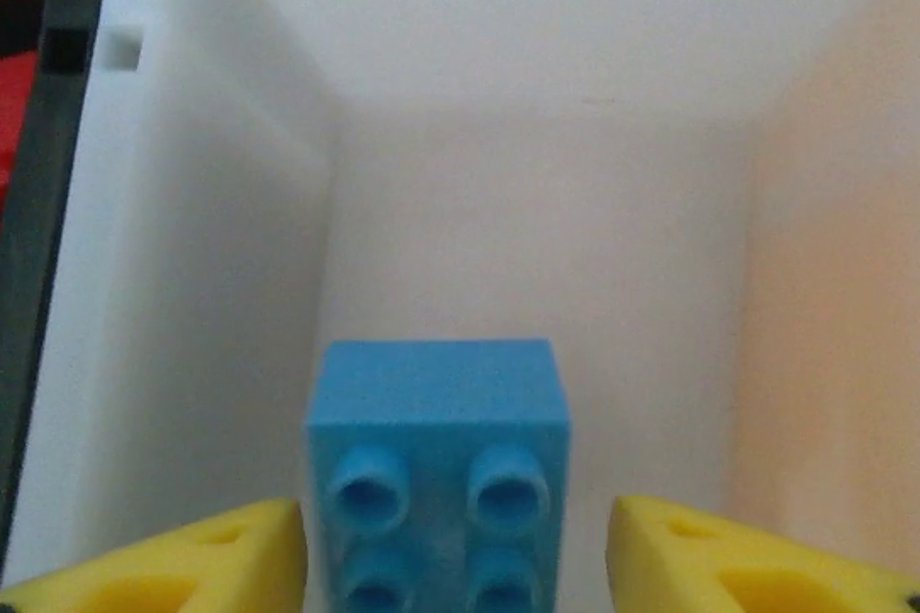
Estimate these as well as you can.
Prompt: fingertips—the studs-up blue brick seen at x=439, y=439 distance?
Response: Approximately 0.8in.

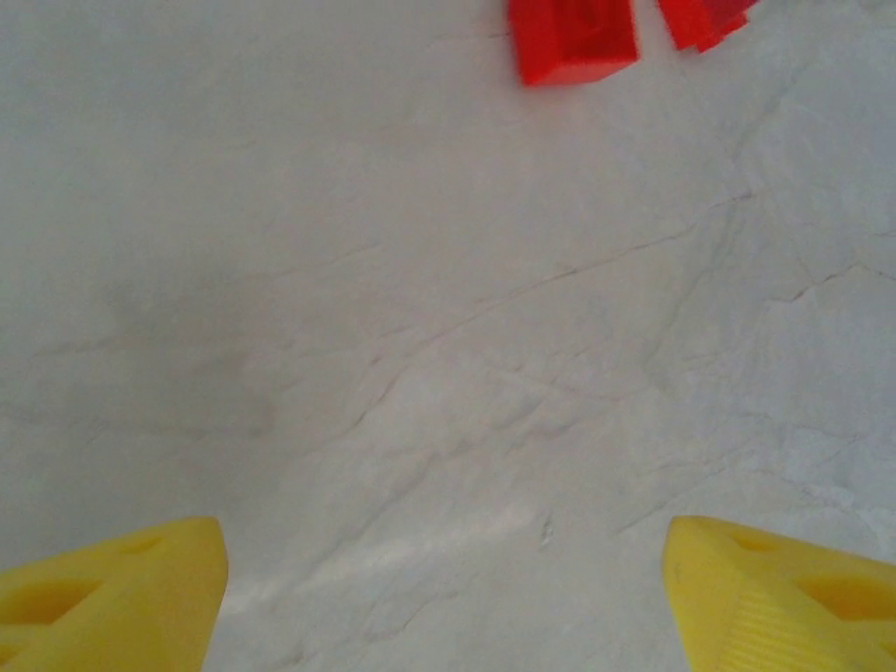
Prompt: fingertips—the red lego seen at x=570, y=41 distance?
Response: Approximately 5.7in.

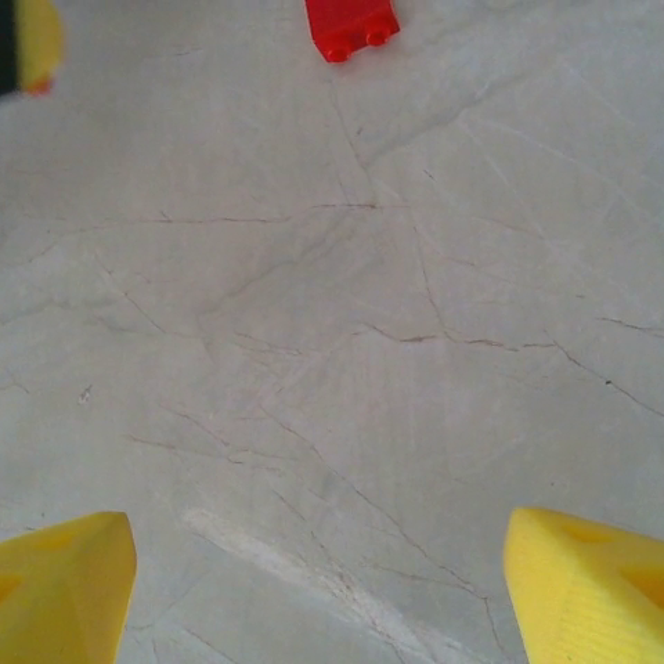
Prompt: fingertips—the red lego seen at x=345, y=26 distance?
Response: Approximately 7.4in.

